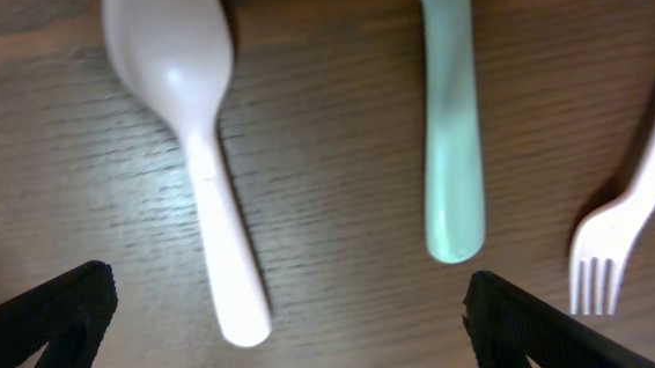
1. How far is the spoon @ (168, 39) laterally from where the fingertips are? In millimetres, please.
Left by 35 millimetres.
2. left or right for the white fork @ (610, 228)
Right.
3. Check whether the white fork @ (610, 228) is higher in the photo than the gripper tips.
Yes.
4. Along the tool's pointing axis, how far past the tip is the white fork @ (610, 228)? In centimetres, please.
5.7 centimetres.
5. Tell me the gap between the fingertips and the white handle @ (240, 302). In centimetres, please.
7.0 centimetres.
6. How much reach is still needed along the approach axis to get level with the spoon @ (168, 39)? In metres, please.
0.041 metres.
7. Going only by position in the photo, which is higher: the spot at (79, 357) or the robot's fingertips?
The robot's fingertips.
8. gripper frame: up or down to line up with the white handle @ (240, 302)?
Down.
